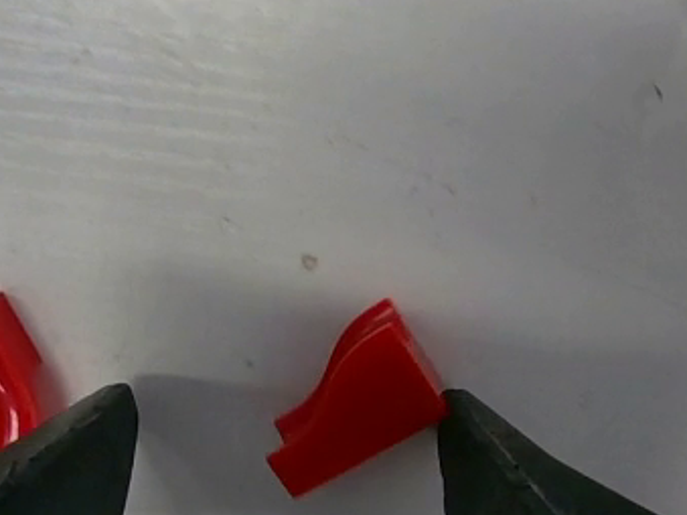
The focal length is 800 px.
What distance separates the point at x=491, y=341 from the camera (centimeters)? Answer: 14.4 centimeters
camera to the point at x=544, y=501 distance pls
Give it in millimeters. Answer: 90 millimeters
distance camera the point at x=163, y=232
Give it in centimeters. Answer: 14.0 centimeters
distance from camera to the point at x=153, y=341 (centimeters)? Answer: 14.5 centimeters
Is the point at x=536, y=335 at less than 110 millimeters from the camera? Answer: No
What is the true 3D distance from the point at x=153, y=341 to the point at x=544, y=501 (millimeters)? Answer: 81 millimeters
